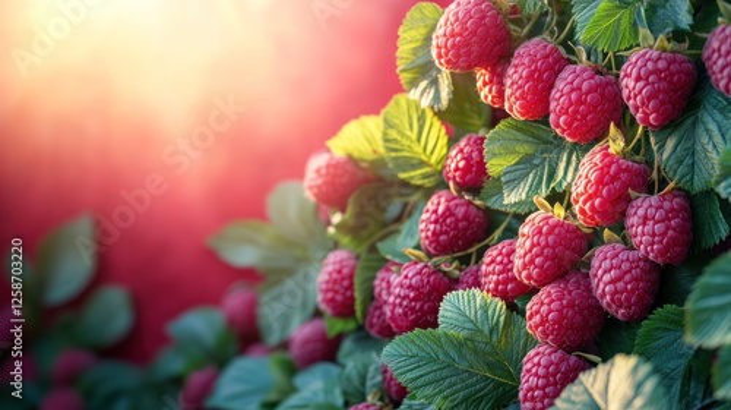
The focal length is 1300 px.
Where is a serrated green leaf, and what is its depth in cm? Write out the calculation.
Location: (66, 259)
Opposite edges: (51, 306), (82, 214)
Apparent span = √((82 - 51)² + (306 - 214)²) = 97 px
Actual span ≈ 4.5 cm
Depth = focal length · actual span / apparent span = 1300 · 4.5 / 97 = 60.3 cm
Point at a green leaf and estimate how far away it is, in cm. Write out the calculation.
Location: (531, 160)
Opposite edges: (486, 151), (578, 169)
Apparent span = √((578 - 486)² + (169 - 151)²) = 94 px
Actual span ≈ 2.8 cm
Depth = focal length · actual span / apparent span = 1300 · 2.8 / 94 = 38.7 cm
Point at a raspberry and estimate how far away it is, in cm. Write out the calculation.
Location: (605, 186)
Opposite edges: (581, 221), (626, 160)
Apparent span = √((626 - 581)² + (221 - 160)²) = 76 px
Actual span ≈ 2.1 cm
Depth = focal length · actual span / apparent span = 1300 · 2.1 / 76 = 35.9 cm
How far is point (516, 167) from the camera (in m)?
0.383
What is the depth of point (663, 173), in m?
0.360
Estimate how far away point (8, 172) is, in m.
0.586
